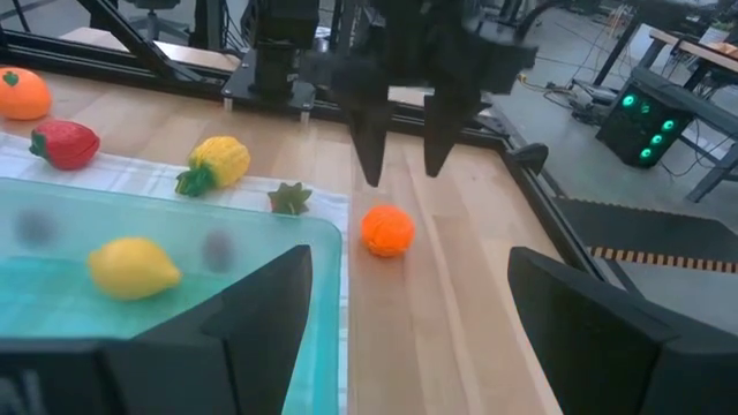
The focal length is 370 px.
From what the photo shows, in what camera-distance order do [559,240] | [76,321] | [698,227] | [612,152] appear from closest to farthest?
[76,321] < [559,240] < [698,227] < [612,152]

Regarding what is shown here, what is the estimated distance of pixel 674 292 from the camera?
1845mm

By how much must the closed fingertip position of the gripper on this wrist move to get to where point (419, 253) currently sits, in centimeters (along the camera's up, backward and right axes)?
(-2.9, -26.9, 4.2)

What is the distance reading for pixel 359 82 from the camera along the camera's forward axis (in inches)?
9.46

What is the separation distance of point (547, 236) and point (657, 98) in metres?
3.173

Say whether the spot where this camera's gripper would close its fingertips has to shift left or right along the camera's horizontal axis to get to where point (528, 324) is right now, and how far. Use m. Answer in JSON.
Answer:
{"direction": "right", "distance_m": 0.029}

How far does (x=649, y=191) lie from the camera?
261.1 cm

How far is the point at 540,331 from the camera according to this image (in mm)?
87

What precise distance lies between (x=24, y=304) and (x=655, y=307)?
34.1 centimetres

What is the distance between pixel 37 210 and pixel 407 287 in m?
0.289

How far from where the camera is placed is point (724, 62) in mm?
2607

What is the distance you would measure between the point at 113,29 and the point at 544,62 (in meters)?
4.733

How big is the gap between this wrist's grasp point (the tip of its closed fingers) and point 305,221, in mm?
177

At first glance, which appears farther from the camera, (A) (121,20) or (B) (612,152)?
(B) (612,152)

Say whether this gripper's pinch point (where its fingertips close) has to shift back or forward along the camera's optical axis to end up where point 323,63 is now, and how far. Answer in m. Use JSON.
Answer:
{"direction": "forward", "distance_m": 0.142}

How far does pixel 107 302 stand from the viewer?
26.3 centimetres

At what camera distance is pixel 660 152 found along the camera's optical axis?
2.882 meters

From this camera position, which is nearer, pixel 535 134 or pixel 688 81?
pixel 535 134

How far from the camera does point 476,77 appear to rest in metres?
0.252

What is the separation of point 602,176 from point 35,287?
10.033ft

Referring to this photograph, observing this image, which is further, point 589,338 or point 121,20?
point 121,20

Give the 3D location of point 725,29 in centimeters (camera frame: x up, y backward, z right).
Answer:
(133.1, -279.8, 270.7)

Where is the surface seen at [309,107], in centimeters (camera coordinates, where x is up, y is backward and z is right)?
(13.8, -52.7, -8.2)

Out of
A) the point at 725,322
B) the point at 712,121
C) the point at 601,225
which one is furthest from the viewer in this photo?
the point at 712,121

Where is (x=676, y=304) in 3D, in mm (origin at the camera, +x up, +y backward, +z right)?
(-479, -1780, 1490)

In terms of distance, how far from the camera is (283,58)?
1.659 ft

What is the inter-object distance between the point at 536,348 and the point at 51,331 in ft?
0.962
